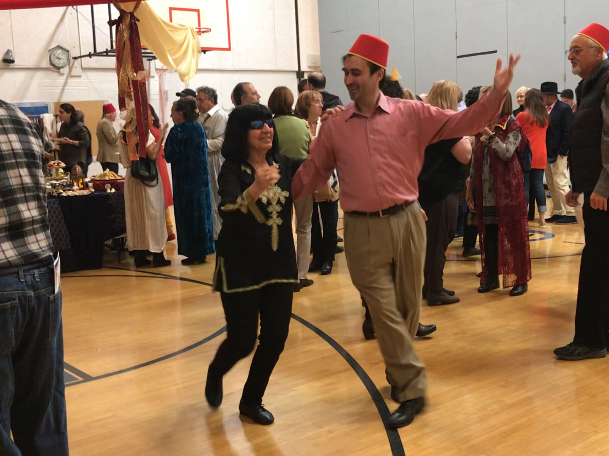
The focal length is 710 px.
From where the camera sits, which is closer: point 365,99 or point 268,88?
point 365,99

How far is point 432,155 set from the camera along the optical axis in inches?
175

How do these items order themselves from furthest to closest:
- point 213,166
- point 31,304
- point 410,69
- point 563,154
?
point 410,69 > point 213,166 > point 563,154 > point 31,304

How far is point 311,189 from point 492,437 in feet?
4.34

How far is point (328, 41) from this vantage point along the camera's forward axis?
1624 cm

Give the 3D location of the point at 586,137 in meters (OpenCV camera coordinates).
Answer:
(1.48, -0.47, 3.64)

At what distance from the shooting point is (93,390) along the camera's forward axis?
378 cm

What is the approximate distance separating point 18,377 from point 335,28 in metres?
14.7

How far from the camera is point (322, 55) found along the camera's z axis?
16595 mm

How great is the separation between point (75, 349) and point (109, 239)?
2.90 meters

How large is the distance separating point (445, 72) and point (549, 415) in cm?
1148

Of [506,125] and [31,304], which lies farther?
[506,125]

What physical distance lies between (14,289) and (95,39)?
11901 millimetres

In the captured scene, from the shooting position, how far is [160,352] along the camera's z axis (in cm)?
437

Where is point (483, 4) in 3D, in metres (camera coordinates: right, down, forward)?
(3.27, -4.11, 12.85)

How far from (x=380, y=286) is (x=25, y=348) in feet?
4.76

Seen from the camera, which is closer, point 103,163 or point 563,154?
point 563,154

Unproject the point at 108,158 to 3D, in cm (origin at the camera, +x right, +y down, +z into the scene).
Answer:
(-261, -93, 963)

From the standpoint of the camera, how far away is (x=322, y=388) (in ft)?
11.9

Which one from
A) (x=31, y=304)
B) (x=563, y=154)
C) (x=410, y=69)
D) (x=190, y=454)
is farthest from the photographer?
(x=410, y=69)

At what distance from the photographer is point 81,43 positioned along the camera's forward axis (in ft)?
42.6

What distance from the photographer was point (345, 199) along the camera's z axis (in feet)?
10.3

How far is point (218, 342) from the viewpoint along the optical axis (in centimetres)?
452
